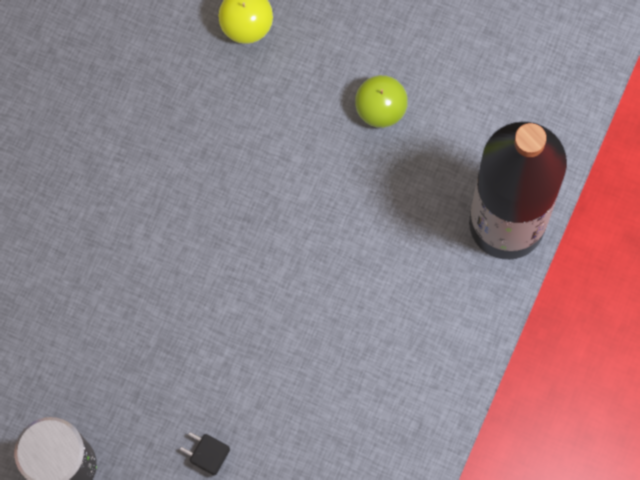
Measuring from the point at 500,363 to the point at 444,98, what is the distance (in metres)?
0.322

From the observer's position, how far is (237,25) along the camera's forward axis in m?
2.173

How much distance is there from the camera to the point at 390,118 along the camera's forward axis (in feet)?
7.056

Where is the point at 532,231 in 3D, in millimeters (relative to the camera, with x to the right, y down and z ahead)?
(232, -9, 2044)

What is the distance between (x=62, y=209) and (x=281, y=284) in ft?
0.887

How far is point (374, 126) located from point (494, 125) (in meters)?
0.142

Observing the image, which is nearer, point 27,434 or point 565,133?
point 27,434

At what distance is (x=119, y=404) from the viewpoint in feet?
6.928

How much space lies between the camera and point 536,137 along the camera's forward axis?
6.095 feet

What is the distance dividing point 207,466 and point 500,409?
827 millimetres

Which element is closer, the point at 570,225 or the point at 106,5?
the point at 106,5

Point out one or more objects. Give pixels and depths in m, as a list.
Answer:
- bottle [516,189]: 1.910 m

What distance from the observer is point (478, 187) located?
6.553ft

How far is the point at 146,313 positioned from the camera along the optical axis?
2139 millimetres

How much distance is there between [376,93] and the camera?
214.4 cm

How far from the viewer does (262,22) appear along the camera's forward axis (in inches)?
85.74

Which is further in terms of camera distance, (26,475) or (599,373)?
(599,373)

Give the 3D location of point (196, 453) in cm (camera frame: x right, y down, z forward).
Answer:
(-13.7, 23.7, 208.1)
